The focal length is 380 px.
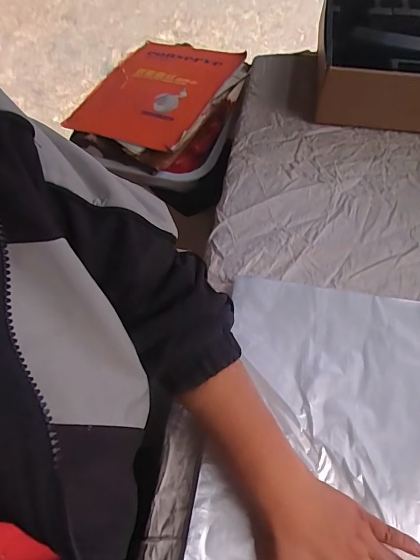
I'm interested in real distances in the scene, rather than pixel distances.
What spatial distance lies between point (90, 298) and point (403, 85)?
1.802 ft

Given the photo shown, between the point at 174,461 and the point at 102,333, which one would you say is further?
the point at 174,461

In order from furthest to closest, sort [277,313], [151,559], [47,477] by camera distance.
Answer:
[277,313] → [151,559] → [47,477]

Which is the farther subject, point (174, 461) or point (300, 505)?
point (174, 461)

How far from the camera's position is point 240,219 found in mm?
523

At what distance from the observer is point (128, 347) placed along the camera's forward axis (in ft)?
0.902

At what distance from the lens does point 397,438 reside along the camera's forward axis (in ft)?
1.208

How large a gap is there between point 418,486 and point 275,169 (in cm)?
42.6

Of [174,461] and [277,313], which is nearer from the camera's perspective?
[174,461]

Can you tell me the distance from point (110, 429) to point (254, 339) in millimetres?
211

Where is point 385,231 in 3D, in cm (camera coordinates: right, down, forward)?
(23.0, -6.3, 50.0)

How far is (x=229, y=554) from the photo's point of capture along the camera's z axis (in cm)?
32.5

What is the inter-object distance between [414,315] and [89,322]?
14.10 inches

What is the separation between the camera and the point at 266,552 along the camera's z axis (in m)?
0.314

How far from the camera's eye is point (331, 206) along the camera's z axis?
1.725 ft

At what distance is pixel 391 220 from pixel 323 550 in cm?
39.0

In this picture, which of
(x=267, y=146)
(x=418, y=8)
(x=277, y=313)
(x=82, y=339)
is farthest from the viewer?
(x=418, y=8)

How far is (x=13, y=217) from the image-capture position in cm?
19.5

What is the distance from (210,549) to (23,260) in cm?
28.7

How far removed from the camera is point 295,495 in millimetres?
305

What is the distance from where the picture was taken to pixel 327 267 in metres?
0.476

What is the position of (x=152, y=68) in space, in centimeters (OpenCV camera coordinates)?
(-11.7, -43.1, 78.0)

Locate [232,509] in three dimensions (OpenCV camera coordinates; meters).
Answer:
(0.020, 0.205, 0.342)
